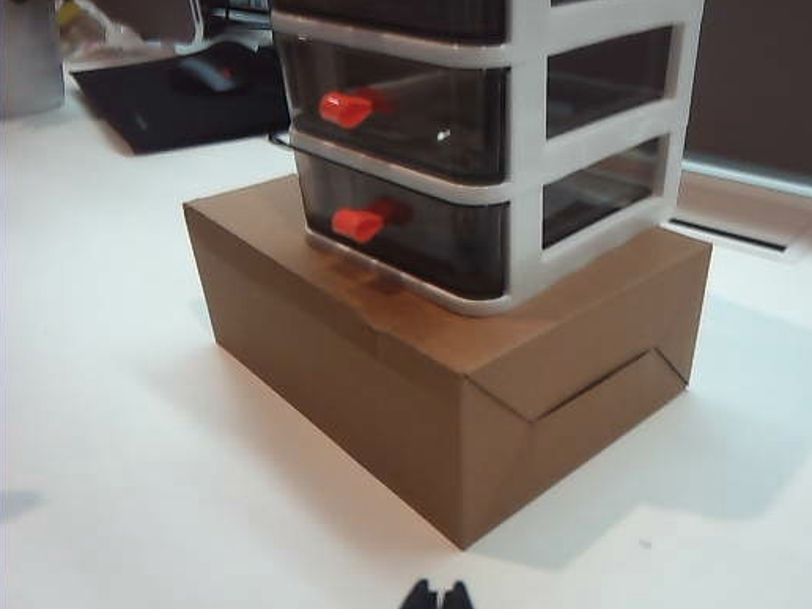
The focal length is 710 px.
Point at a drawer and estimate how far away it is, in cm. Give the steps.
Position in the image: (431, 118)
Edges: (383, 158), (399, 58)
Apparent span = √((399 − 383)² + (158 − 58)²) = 101 px
True span ≈ 4.0 cm
Depth = focal length × true span ÷ apparent span = 710 × 4.0 ÷ 101 = 28.1 cm
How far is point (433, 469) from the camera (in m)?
0.306
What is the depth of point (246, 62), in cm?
100.0
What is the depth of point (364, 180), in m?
0.310
